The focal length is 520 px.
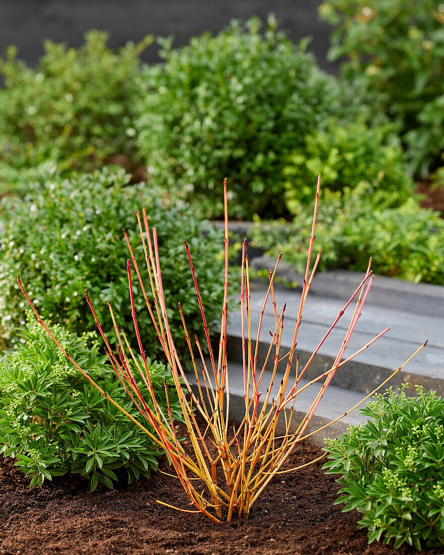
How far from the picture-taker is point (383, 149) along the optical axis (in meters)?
5.32

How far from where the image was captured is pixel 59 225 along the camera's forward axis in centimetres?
313

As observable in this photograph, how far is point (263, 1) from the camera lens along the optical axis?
801 centimetres

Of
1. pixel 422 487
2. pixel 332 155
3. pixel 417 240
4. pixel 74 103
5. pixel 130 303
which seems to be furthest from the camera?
pixel 74 103

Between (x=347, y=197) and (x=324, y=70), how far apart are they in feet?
13.1

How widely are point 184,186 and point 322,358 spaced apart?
2.79 metres

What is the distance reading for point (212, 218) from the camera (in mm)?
5422

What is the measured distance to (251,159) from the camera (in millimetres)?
5047

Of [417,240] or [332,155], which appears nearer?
[417,240]

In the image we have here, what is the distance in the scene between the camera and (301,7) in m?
7.87

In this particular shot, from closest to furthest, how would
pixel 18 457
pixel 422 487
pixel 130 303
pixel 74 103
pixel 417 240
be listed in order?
pixel 422 487 < pixel 18 457 < pixel 130 303 < pixel 417 240 < pixel 74 103

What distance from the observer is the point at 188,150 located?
16.5ft

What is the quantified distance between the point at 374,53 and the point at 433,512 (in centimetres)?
621

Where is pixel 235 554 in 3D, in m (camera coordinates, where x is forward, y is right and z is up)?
(1.81, 0.05, -0.97)

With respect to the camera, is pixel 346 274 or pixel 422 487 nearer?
pixel 422 487

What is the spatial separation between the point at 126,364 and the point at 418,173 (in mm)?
5821

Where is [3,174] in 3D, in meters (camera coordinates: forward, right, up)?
(5.72, -2.41, 1.14)

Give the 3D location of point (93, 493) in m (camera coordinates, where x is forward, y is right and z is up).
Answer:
(2.24, -0.55, -0.93)

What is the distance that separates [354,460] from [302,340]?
1.34 meters

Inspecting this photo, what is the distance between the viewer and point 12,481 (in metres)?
2.28

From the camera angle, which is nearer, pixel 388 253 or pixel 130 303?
pixel 130 303

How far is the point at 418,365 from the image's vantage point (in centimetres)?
276

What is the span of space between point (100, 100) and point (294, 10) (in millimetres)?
3433
